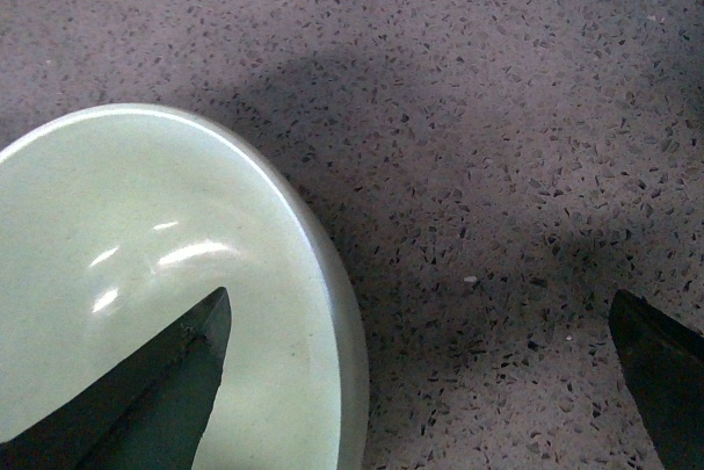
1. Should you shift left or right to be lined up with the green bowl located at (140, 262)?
Left
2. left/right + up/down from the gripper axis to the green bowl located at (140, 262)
Left 3.3 inches, down 0.9 inches
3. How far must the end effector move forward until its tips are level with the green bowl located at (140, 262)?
Roughly 1.7 inches
